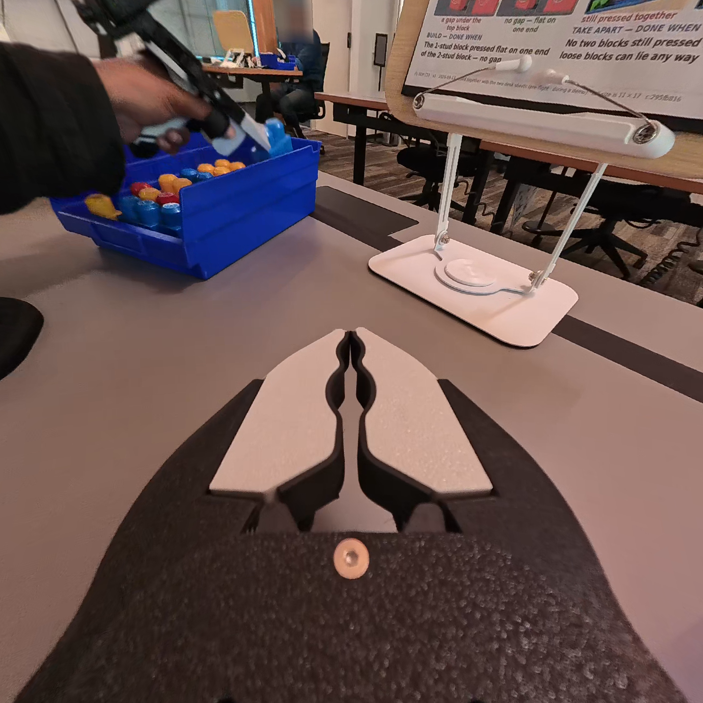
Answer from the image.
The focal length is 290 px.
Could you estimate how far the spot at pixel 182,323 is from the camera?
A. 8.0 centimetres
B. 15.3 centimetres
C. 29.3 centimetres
C.
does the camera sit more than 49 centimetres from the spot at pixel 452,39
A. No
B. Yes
A.
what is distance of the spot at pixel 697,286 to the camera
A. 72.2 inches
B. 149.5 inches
A.
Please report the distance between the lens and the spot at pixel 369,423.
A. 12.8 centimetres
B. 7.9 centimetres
B.
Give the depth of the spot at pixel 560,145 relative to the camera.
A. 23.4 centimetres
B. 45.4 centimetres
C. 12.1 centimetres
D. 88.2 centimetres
A.
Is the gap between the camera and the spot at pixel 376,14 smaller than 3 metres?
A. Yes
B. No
B.
